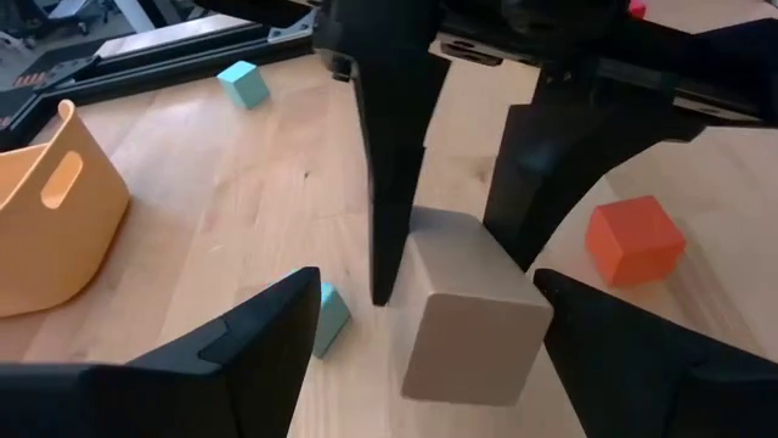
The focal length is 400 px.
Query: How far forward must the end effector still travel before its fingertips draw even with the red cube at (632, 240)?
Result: 7.0 centimeters in the pointing direction.
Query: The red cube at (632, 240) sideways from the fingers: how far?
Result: My estimate is 10.0 centimeters to the right.
